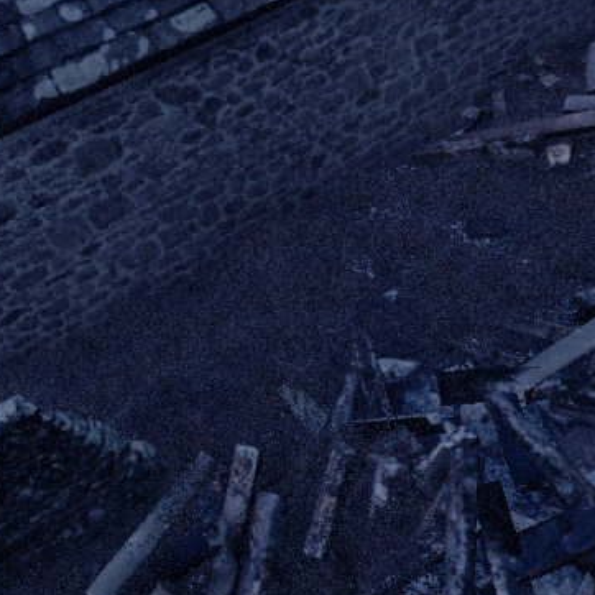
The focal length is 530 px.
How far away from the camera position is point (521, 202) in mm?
5384

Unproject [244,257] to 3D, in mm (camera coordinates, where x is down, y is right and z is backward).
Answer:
(-517, -653, -6267)

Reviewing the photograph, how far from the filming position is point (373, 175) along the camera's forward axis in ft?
21.7

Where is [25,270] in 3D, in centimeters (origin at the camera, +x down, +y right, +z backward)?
(-31, -292, -547)

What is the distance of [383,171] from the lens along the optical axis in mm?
6692

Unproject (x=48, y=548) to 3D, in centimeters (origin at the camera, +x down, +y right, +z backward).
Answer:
(181, -186, -411)

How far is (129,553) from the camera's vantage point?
3.95 meters

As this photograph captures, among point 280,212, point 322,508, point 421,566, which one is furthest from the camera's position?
point 280,212

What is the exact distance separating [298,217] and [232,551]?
3574mm

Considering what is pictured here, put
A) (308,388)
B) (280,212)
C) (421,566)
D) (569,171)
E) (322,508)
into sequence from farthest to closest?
(280,212), (569,171), (308,388), (322,508), (421,566)

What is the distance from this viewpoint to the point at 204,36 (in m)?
4.92

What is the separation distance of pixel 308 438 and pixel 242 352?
1178 mm

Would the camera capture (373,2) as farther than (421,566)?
Yes

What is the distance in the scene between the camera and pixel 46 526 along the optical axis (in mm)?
4009

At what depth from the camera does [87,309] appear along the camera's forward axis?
6062 mm

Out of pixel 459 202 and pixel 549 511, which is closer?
pixel 549 511

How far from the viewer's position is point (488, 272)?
5.00m

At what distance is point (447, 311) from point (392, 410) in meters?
1.17

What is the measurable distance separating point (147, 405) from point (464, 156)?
15.3ft

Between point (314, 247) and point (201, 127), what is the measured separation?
1859 mm

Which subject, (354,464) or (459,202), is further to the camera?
(459,202)

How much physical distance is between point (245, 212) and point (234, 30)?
2.13 meters

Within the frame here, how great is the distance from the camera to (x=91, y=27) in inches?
186
